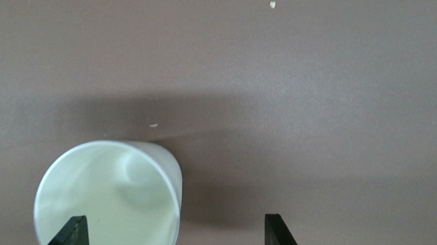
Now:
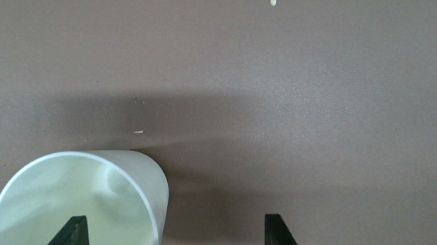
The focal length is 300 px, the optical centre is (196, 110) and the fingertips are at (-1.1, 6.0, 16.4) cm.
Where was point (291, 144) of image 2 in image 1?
[292, 133]
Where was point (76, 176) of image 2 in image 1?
[99, 166]
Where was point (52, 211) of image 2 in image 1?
[80, 198]
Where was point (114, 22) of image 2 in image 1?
[127, 26]
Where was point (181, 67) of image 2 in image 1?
[190, 66]
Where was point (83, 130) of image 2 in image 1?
[102, 125]
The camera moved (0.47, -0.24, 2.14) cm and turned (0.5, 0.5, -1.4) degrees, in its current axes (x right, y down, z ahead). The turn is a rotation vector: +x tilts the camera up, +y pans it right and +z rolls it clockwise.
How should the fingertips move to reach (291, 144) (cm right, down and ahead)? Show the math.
Same point in image 1: (292, 133)
Lens distortion: small
Corrected for the turn = (292, 133) rotated by (-0.5, -0.5, 1.4) degrees = (289, 138)
Parallax in y = 138 - 144 = -6 px, too small to triangulate
Depth ≈ 20.0 cm
Right of the camera = (x - centre x) × depth / focal length = (291 - 196) × 20.0 / 300 = 6.3 cm
Down from the camera = (y - centre y) × depth / focal length = (144 - 110) × 20.0 / 300 = 2.3 cm
From the fingertips = (right, down, depth) - fingertips = (6.3, 2.3, 20.0) - (-1.1, 6.0, 16.4) = (7.4, -3.7, 3.6) cm
Would the fingertips close on that exact spot? no
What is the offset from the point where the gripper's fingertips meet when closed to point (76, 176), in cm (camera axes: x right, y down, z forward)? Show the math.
Same point in image 1: (99, 166)
Lens distortion: small
Corrected for the turn = (99, 166) rotated by (-0.5, -0.5, 1.4) degrees = (95, 166)
Parallax in x = 95 - 76 = 19 px
Pixels from centre = 95 - 196 = -101 px
Depth = (focal length × move right - pixels from centre × move ahead) / parallax = (300 × 0.47 - (-101) × 2.14) / 19 = (141 - (-216.14)) / 19 = 357.14 / 19 = 18.8 cm
Right of the camera = (x - centre x) × depth / focal length = (76 - 196) × 18.8 / 300 = -7.5 cm
Down from the camera = (y - centre y) × depth / focal length = (176 - 110) × 18.8 / 300 = 4.1 cm
From the fingertips = (right, down, depth) - fingertips = (-7.5, 4.1, 18.8) - (-1.1, 6.0, 16.4) = (-6.4, -1.9, 2.4) cm
Would the fingertips close on that exact spot? no
